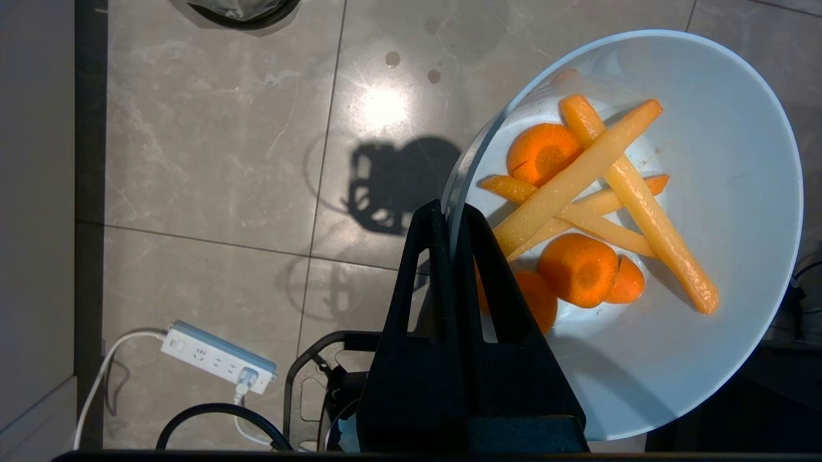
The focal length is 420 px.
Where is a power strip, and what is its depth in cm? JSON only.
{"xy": [192, 345], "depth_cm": 77.7}
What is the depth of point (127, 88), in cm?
69.2
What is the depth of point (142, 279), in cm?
76.9
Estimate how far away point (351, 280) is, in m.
0.798
